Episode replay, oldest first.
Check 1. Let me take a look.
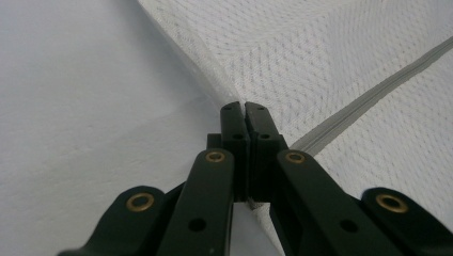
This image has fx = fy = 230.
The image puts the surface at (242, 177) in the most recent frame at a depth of 0.089 metres.
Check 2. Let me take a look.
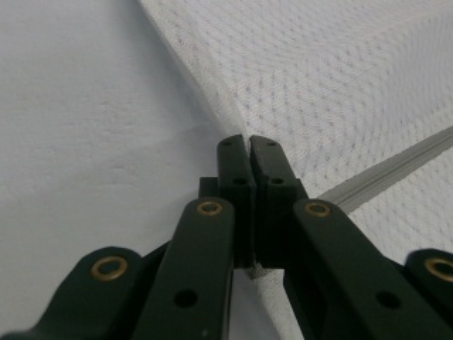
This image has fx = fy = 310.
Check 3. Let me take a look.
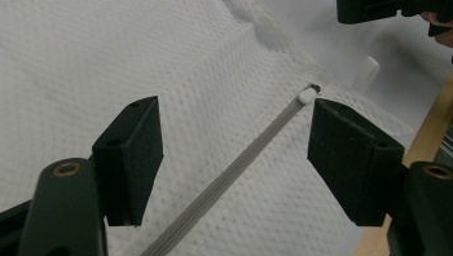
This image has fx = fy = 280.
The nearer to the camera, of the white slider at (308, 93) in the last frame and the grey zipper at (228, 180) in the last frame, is the grey zipper.
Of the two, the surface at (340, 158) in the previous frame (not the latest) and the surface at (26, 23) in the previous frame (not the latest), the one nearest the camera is the surface at (26, 23) in the previous frame (not the latest).
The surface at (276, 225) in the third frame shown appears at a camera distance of 0.188 metres.
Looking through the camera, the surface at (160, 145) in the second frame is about 0.122 metres away.
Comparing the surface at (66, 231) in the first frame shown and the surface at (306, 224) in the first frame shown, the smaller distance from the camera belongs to the surface at (306, 224) in the first frame shown.
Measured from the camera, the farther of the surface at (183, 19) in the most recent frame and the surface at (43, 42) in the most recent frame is the surface at (183, 19) in the most recent frame.
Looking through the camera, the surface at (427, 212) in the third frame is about 0.062 metres away.
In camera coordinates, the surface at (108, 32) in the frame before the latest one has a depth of 0.127 metres.
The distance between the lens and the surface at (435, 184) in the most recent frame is 0.069 metres.
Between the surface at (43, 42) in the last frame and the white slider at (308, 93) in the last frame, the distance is 0.209 metres.
